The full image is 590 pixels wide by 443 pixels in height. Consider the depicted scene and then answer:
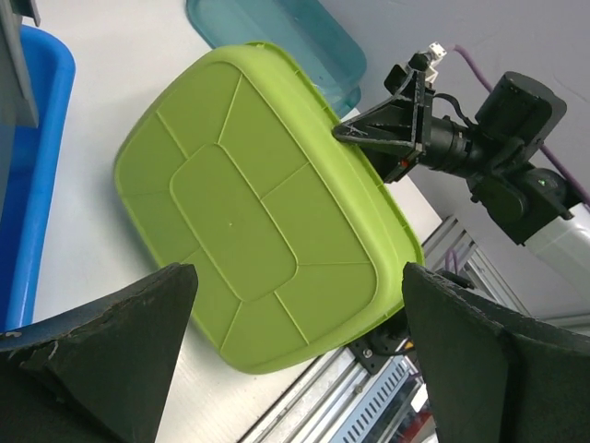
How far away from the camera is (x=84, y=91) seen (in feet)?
1.705

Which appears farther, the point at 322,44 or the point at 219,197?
the point at 322,44

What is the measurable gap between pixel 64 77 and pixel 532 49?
65.0 cm

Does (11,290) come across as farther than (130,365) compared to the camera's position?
Yes

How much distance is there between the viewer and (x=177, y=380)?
441 mm

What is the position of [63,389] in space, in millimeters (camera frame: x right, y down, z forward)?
(-45, 32, 69)

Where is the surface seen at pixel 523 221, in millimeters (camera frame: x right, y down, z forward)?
(235, -4, 369)

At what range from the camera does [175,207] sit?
15.38 inches

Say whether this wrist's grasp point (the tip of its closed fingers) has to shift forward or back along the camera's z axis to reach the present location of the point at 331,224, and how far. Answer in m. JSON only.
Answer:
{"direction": "forward", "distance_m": 0.176}

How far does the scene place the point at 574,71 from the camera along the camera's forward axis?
1.755 ft

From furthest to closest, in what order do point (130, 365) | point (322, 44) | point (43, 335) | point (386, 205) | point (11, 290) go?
point (322, 44) → point (386, 205) → point (11, 290) → point (130, 365) → point (43, 335)

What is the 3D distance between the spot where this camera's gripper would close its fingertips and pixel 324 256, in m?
0.188

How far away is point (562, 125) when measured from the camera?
57.5cm

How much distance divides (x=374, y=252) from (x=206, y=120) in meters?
0.205

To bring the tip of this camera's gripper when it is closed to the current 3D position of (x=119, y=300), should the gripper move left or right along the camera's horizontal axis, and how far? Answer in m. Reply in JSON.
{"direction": "left", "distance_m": 0.048}

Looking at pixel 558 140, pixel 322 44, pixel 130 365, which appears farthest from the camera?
pixel 322 44

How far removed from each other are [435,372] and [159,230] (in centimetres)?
35.8

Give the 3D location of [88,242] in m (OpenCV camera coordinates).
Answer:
(-0.262, 0.022, 0.452)

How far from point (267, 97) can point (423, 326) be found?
0.265 metres

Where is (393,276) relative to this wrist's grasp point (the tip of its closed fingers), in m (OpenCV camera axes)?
(0.087, 0.027, 0.171)

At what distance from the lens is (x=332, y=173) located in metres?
0.321

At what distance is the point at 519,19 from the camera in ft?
1.802

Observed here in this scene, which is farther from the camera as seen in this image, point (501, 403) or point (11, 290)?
point (11, 290)

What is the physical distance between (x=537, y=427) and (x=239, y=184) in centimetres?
31.4

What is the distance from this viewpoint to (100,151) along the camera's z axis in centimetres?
50.0

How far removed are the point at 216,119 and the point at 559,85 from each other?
1.768 ft

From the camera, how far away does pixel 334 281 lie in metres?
0.336
